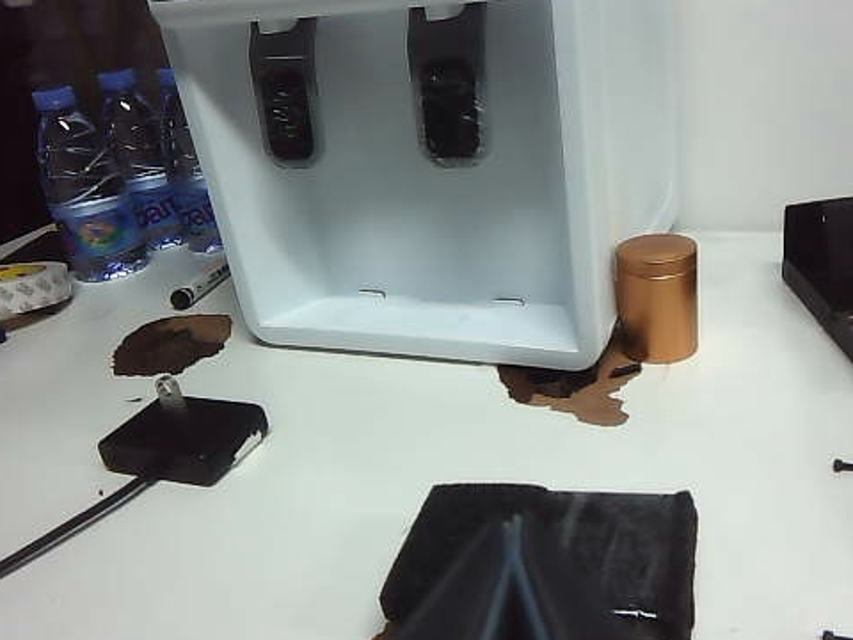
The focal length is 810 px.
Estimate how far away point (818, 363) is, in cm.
45.1
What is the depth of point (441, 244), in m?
0.507
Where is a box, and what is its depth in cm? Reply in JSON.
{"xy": [185, 438], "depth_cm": 42.4}
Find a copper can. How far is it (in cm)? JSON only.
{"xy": [654, 299], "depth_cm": 45.7}
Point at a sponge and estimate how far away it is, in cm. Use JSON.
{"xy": [621, 541], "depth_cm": 28.7}
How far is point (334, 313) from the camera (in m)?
0.537
